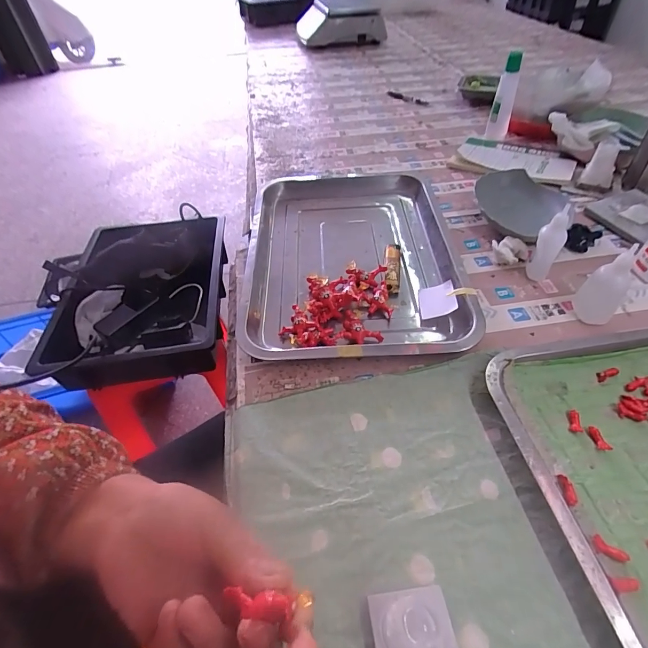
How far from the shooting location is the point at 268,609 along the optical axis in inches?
7.64

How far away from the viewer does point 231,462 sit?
33.6cm

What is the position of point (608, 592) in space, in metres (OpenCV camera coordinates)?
(0.180, 0.169, 0.240)

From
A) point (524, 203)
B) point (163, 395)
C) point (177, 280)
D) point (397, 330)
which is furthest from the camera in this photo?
point (163, 395)

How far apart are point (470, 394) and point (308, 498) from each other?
17.9 cm

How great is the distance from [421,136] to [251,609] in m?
0.843

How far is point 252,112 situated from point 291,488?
947 mm

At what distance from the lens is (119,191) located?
2.365 meters

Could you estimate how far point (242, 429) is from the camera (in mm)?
349

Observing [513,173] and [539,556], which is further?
[513,173]

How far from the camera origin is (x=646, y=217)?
508 mm

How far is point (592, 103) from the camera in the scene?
2.311ft

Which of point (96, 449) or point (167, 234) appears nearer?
point (96, 449)

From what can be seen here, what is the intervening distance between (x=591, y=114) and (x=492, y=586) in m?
0.785

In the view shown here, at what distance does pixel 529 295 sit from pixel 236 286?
0.361m

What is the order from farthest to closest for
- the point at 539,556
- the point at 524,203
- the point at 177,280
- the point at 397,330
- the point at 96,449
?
the point at 177,280
the point at 524,203
the point at 397,330
the point at 96,449
the point at 539,556

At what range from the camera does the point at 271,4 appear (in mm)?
1610

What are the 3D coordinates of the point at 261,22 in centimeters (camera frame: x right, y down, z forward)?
(-29.0, -139.4, 176.1)

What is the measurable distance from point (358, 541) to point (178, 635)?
0.134 meters

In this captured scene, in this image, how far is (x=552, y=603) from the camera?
25.5cm

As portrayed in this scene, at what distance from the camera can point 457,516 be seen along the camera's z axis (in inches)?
11.50

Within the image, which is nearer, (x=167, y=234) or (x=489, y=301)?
(x=489, y=301)

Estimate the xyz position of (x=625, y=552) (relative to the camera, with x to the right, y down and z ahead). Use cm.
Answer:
(21.2, 16.0, 26.7)
